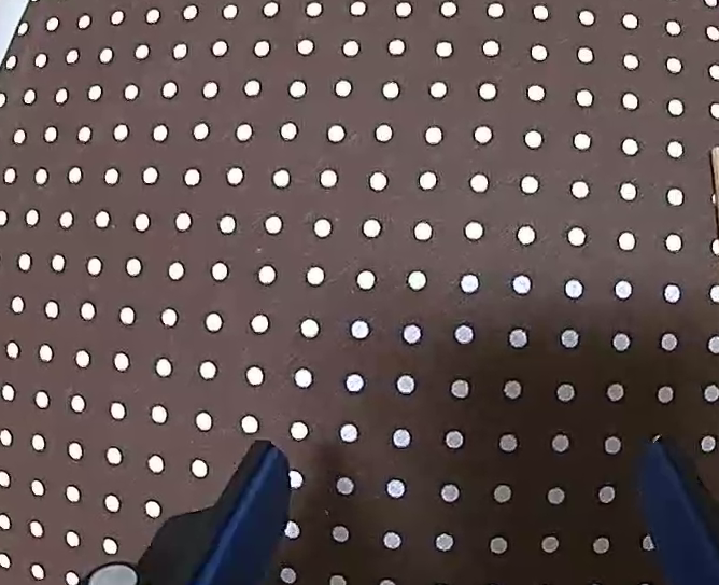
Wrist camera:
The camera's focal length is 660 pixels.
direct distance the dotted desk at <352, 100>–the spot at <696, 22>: 0.09 m
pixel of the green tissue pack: not in the image
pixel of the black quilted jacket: not visible
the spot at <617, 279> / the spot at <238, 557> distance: 0.10 m
